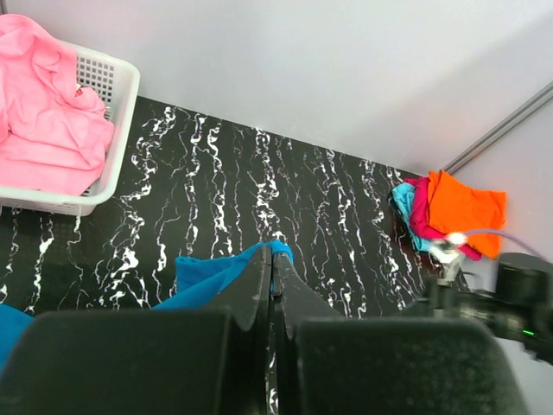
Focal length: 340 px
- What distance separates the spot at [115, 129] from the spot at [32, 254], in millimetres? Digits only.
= 269
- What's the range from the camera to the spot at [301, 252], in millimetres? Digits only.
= 733
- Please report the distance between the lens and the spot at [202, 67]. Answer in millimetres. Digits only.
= 724
